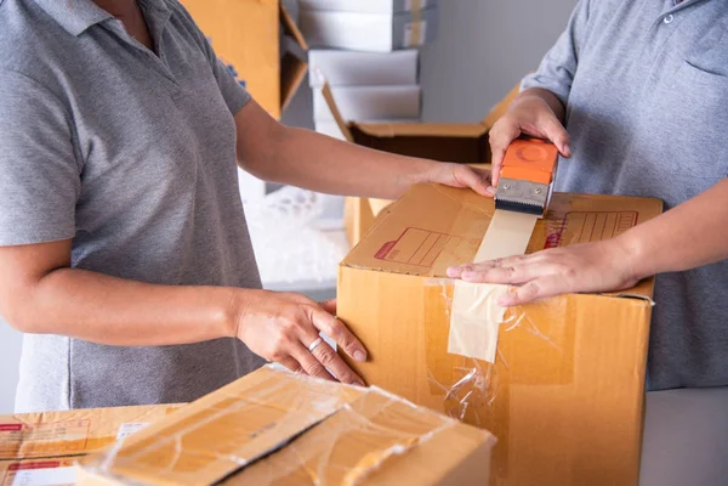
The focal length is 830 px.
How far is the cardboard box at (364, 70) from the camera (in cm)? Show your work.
Edge pixels: (309, 68), (418, 68)
True size: about 28.7 cm
Size in pixels = 418 - 309 = 109 px
Distance = focal length * true size / size in pixels = 830 * 28.7 / 109 = 218.5 cm
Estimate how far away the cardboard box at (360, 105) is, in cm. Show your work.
Edge pixels: (313, 104), (421, 103)
True size: about 28.9 cm
Size in pixels = sqrt((421 - 313)^2 + (104 - 103)^2) = 108 px
Distance = focal length * true size / size in pixels = 830 * 28.9 / 108 = 222.1 cm
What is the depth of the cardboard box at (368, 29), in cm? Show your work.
Edge pixels: (299, 26), (436, 30)
True size: about 35.2 cm
Size in pixels = sqrt((436 - 299)^2 + (30 - 26)^2) = 137 px
Distance = focal length * true size / size in pixels = 830 * 35.2 / 137 = 213.3 cm
